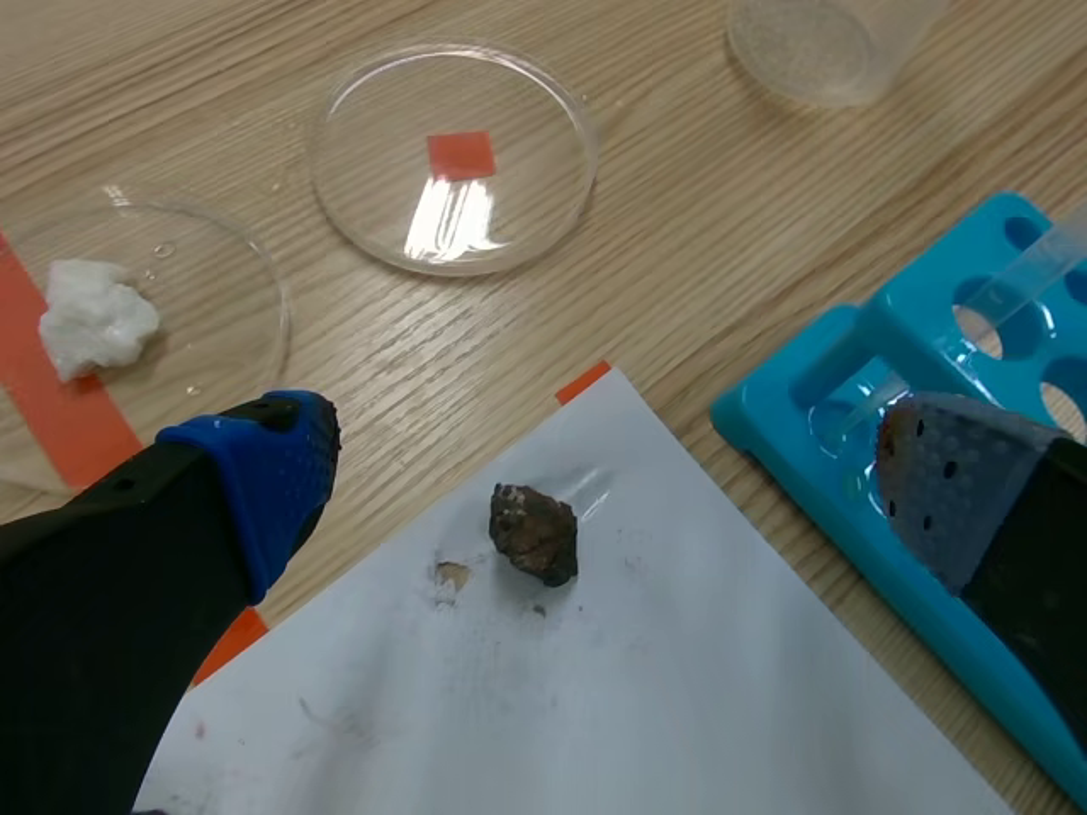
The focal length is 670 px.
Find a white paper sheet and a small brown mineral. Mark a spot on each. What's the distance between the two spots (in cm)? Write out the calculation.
White paper sheet: at (680, 715), depth ≈ 16.4 cm
Small brown mineral: at (535, 535), depth ≈ 15.7 cm
Difference in the image plane ≈ 5.8 cm
Depth difference = 16.4 - 15.7 = 0.7 cm
Straight-line distance = sqrt(difference in the image plane^2 + depth difference^2) = sqrt(5.8^2 + 0.7^2) = 5.8 cm
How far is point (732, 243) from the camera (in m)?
0.219
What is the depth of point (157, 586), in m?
0.074
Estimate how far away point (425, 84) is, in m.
0.230
